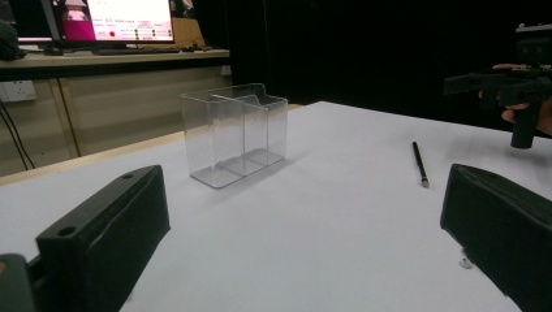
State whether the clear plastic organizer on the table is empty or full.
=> The clear plastic organizer is empty.
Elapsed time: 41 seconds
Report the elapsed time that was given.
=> 41 seconds
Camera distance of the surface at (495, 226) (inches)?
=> Approx. 2.7 in.
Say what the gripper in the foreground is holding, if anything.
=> Nothing
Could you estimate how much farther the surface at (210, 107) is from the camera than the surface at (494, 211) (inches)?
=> Approx. 8.6 in.
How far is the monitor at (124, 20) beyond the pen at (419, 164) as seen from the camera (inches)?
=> Approx. 46.7 in.
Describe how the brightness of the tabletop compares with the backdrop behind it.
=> The tabletop is brightly lit, while the backdrop behind it is very dark.
